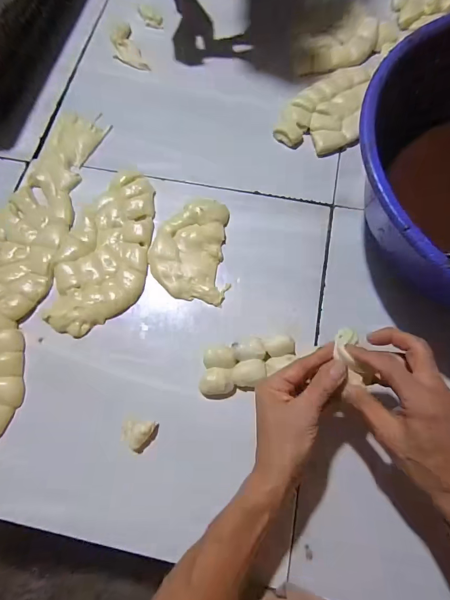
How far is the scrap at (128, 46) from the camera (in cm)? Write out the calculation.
Edges: (120, 23), (142, 70)
Real size: about 9.7 cm
Size in the image = sqrt((142 - 120)^2 + (70 - 23)^2) = 52 px
Focal length: about 320 px
Distance = focal length * real size / size in the image = 320 * 9.7 / 52 = 59.7 cm
